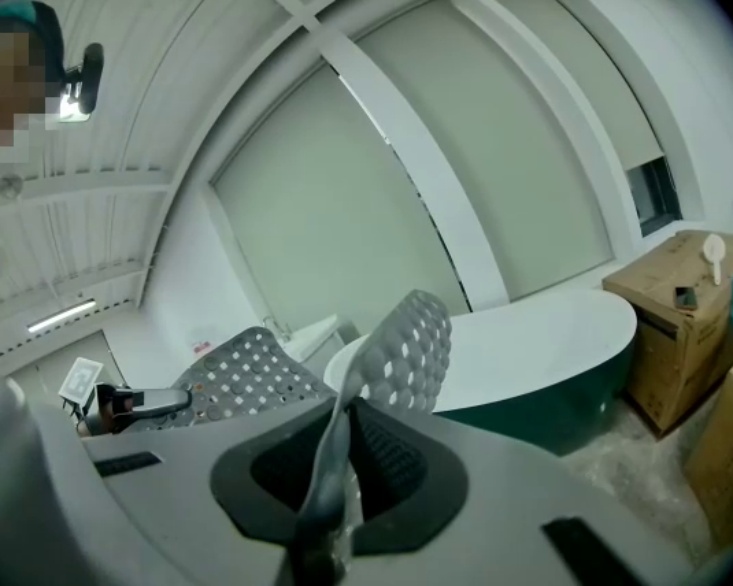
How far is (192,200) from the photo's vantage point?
157.8 cm

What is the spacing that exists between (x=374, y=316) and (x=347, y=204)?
0.782 metres

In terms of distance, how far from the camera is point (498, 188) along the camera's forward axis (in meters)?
0.976

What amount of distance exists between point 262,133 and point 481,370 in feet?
6.939

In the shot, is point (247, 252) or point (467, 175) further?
point (247, 252)

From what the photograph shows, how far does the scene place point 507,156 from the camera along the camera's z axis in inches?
35.61

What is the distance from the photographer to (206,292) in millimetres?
1841

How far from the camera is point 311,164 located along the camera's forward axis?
4.221 ft

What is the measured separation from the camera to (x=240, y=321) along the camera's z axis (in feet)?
5.691

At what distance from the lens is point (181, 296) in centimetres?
210.2

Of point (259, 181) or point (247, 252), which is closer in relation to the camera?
point (259, 181)

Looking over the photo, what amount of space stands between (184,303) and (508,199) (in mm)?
3404

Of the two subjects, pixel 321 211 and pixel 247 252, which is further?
pixel 247 252

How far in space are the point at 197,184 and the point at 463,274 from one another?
237.5 centimetres

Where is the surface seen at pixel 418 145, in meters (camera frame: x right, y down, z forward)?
(0.276, -0.758, 0.930)

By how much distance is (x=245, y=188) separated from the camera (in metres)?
1.515

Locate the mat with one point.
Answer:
[400, 348]

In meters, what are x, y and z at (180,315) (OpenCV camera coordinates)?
(-2.611, 0.307, 2.257)
